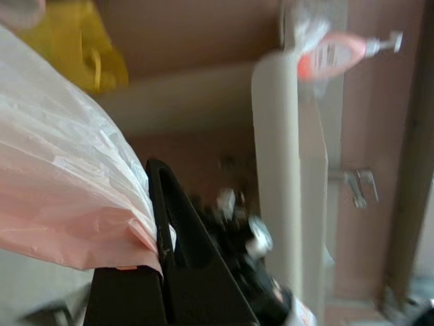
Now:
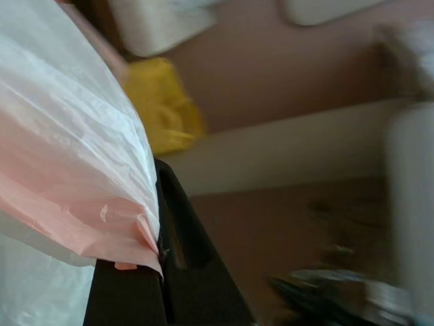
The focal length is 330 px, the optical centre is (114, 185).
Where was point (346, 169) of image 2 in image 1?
[234, 116]
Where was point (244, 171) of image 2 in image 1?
[155, 114]
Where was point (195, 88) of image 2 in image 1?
[125, 40]
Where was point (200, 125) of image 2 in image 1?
[126, 74]
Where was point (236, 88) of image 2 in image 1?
[161, 43]
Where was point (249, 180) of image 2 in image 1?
[160, 123]
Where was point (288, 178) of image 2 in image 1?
[190, 123]
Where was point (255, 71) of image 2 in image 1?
[176, 28]
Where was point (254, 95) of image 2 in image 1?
[175, 51]
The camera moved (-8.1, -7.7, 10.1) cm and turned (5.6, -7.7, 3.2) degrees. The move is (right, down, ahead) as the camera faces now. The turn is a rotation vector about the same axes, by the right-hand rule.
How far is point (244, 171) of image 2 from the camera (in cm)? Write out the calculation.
Match in image 1: (155, 114)
Lens distortion: small
Without the rotation = (155, 114) rotated by (-5.6, 7.7, -3.2) degrees = (197, 142)
Disparity in x = 197 - 244 = -47 px
Pixels from centre = 197 - 114 = 83 px
Depth = (focal length * move right - pixels from centre * move ahead) / disparity = (330 * (-8.1) - 83 * 10.1) / (-47) = (-2673 - 838.3) / (-47) = -3511.3 / (-47) = 74.7 cm
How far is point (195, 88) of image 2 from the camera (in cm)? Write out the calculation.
Match in image 1: (125, 40)
Lens distortion: small
Without the rotation = (125, 40) rotated by (-5.6, 7.7, -3.2) degrees = (162, 74)
Disparity in x = 162 - 195 = -33 px
Pixels from centre = 162 - 114 = 48 px
Depth = (focal length * move right - pixels from centre * move ahead) / disparity = (330 * (-8.1) - 48 * 10.1) / (-33) = (-2673 - 484.8) / (-33) = -3157.8 / (-33) = 95.7 cm
